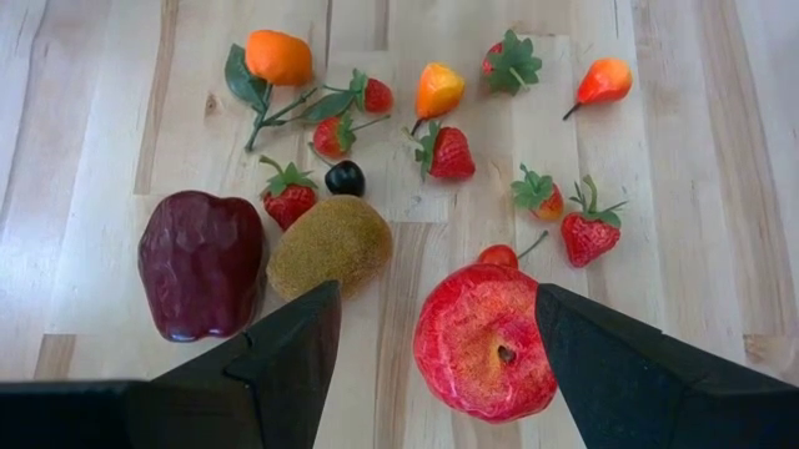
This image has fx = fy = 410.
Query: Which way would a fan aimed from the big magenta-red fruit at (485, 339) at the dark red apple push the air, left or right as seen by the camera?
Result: left
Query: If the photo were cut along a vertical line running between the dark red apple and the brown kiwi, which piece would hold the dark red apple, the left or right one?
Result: left
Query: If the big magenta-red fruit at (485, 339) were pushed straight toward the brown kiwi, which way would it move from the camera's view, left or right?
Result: left
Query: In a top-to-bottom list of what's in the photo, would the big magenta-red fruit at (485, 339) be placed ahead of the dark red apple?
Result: no
